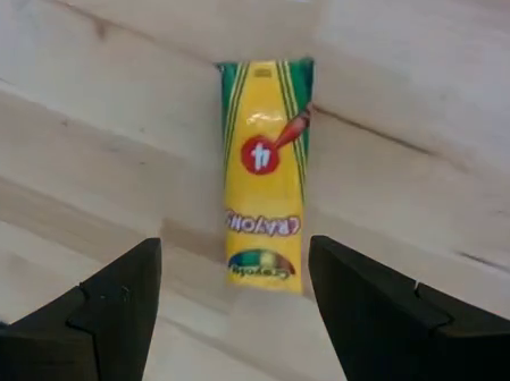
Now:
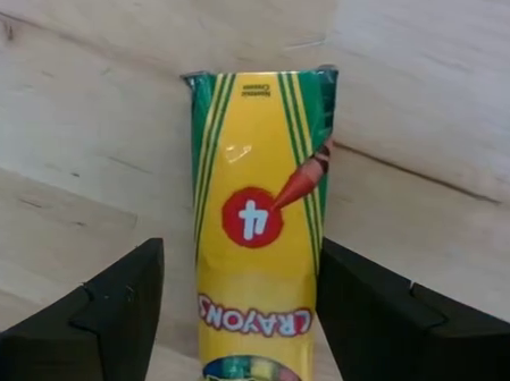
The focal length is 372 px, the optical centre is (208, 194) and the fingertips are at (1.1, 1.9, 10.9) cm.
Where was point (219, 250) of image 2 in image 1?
[239, 177]
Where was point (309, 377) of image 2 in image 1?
[298, 265]
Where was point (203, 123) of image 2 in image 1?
[229, 95]
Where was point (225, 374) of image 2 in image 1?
[243, 263]
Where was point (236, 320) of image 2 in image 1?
[250, 224]
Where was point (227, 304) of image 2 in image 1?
[244, 213]
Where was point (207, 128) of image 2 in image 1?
[231, 98]
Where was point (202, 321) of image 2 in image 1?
[228, 228]
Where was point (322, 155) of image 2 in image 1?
[304, 115]
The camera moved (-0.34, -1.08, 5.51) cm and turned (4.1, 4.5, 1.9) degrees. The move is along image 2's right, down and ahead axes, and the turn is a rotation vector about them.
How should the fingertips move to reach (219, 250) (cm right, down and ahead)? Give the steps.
In image 1: (239, 177)
Lens distortion: small
Without the rotation = (239, 177) rotated by (-4.1, -4.5, -1.9) degrees = (210, 203)
Shift in y = 203 − 250 = -47 px
Pixels from centre = 203 − 194 = 9 px
Depth = (focal length × move down − pixels from centre × move ahead) / shift = (372 × (-1.08) − 9 × 5.51) / (-47) = (-401.76 − 49.59) / (-47) = -451.35 / (-47) = 9.6 cm
Right of the camera = (x − centre x) × depth / focal length = (219 − 208) × 9.6 / 372 = 0.3 cm
Down from the camera = (y − centre y) × depth / focal length = (250 − 194) × 9.6 / 372 = 1.4 cm
From the fingertips = (right, down, depth) − fingertips = (0.3, 1.4, 9.6) − (1.1, 1.9, 10.9) = (-0.8, -0.5, -1.3) cm
Between the fingers? yes
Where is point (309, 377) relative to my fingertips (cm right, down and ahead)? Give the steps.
In image 1: (298, 265)
Lens distortion: small
Without the rotation = (298, 265) rotated by (-4.1, -4.5, -1.9) degrees = (271, 289)
Shift in y = 289 − 377 = -88 px
Pixels from centre = 289 − 194 = 95 px
Depth = (focal length × move down − pixels from centre × move ahead) / shift = (372 × (-1.08) − 95 × 5.51) / (-88) = (-401.76 − 523.45) / (-88) = -925.21 / (-88) = 10.5 cm
Right of the camera = (x − centre x) × depth / focal length = (309 − 208) × 10.5 / 372 = 2.9 cm
Down from the camera = (y − centre y) × depth / focal length = (377 − 194) × 10.5 / 372 = 5.2 cm
From the fingertips = (right, down, depth) − fingertips = (2.9, 5.2, 10.5) − (1.1, 1.9, 10.9) = (1.8, 3.3, -0.4) cm
Between the fingers? no
